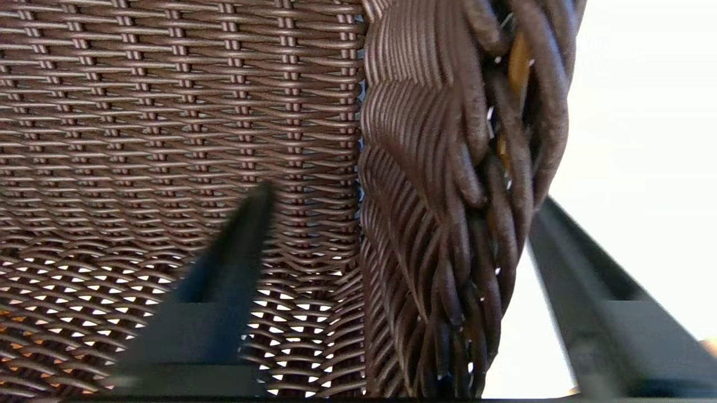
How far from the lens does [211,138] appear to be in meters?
0.204

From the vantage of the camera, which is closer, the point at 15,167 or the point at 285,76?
the point at 285,76

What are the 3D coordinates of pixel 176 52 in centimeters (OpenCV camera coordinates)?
(-9.4, -7.8, 18.5)

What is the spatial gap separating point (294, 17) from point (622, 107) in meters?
0.165

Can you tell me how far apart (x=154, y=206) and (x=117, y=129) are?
1.94 inches

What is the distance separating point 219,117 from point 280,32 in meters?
0.058

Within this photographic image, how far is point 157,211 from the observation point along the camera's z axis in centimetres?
22.7

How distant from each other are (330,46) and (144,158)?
0.130 m

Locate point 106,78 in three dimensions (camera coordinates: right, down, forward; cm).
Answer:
(-13.8, -6.9, 19.6)

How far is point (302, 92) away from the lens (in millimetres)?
186

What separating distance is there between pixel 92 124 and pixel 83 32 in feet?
0.163

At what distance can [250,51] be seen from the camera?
180mm

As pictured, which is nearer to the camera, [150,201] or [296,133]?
[296,133]

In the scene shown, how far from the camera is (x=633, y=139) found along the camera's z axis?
18.1cm

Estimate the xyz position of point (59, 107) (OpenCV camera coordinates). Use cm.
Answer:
(-17.2, -5.5, 20.6)

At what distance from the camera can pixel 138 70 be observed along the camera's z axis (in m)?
0.192

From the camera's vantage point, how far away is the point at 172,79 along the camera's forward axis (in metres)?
0.192

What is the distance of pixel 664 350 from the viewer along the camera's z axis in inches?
2.67

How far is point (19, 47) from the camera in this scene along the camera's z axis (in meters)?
0.192

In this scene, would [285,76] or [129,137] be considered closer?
[285,76]

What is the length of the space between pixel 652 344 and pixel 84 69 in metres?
0.261
